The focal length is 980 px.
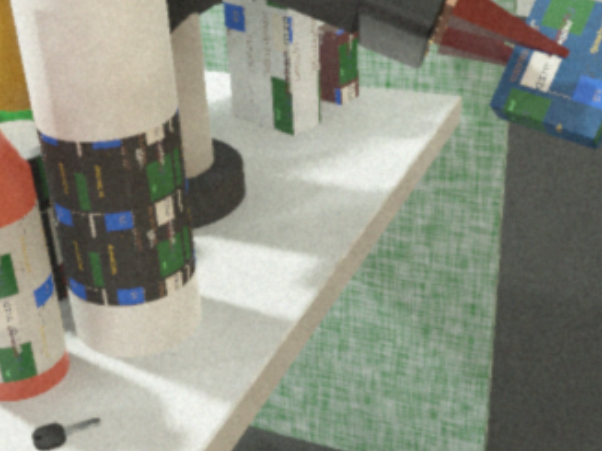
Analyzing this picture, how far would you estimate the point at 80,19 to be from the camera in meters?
0.528

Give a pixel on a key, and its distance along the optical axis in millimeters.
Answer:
(59, 433), 568 millimeters

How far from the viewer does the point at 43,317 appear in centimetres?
59.0

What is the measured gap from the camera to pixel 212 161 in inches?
31.98

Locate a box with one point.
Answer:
(578, 78)

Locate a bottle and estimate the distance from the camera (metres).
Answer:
(105, 113), 0.555 metres

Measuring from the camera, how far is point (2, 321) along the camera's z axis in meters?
0.573
